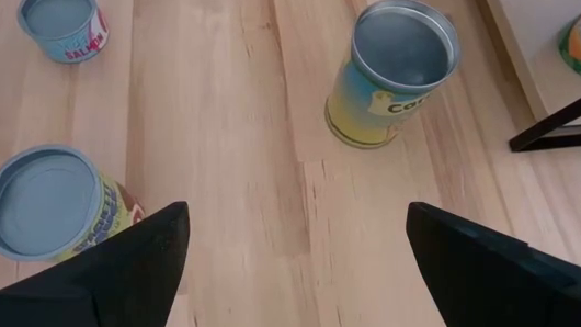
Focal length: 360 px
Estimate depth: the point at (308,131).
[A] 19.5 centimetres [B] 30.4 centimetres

[B]

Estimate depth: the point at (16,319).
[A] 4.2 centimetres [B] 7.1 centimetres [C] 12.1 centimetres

[A]

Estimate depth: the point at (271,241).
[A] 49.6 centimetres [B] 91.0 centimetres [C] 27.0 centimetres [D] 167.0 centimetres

[C]

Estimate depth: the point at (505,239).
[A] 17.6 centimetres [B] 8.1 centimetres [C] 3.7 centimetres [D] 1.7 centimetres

[B]

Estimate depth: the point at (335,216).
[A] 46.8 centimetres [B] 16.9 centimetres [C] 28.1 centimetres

[C]

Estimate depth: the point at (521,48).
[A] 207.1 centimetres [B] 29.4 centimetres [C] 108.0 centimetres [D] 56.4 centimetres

[B]

